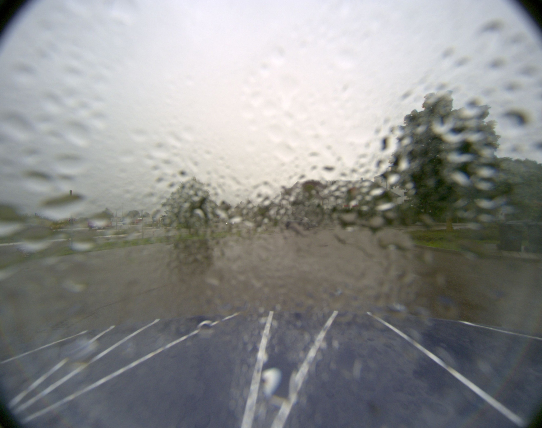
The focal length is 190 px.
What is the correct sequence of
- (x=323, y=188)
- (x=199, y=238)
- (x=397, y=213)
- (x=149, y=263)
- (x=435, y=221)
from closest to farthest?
(x=149, y=263)
(x=199, y=238)
(x=397, y=213)
(x=435, y=221)
(x=323, y=188)

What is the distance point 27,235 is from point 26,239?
3.08 meters

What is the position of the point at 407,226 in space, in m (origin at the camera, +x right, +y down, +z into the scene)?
(20.93, 1.62, 29.40)

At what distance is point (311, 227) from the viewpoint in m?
22.2

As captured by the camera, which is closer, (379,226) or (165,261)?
(165,261)

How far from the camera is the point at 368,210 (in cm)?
3117

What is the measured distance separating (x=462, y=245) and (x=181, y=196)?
740 inches

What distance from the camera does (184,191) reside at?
677 inches

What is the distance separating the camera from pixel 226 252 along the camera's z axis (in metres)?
8.60

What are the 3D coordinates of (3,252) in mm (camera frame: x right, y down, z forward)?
(-21375, 2877, 15157)

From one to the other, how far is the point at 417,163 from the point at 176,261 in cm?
1384

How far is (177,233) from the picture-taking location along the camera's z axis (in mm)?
26243

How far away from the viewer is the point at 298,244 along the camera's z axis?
10.4 meters

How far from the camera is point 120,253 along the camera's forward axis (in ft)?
28.9

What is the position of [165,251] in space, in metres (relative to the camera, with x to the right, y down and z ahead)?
(-5.16, 1.73, 9.20)

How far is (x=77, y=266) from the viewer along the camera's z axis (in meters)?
6.62

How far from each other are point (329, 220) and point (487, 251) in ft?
87.0

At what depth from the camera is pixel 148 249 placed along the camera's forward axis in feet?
32.6

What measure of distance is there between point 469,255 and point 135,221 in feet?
298

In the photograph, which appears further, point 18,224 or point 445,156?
point 18,224

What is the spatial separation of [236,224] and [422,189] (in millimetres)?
36059

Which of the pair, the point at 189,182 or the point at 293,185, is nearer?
the point at 189,182

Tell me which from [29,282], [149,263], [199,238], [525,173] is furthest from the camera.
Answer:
[525,173]
